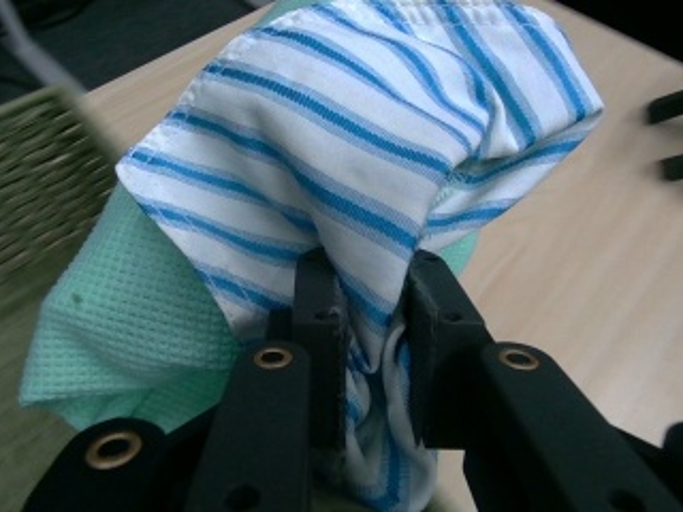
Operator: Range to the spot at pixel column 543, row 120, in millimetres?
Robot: 98
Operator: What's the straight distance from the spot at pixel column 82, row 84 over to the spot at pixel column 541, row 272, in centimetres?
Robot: 150.7
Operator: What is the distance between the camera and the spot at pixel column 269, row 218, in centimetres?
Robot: 10.1
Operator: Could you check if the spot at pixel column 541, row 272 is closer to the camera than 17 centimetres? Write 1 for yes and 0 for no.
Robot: 0
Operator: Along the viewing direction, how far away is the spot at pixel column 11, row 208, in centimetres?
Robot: 28.0
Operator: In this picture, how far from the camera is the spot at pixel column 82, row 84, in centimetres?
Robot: 139.2
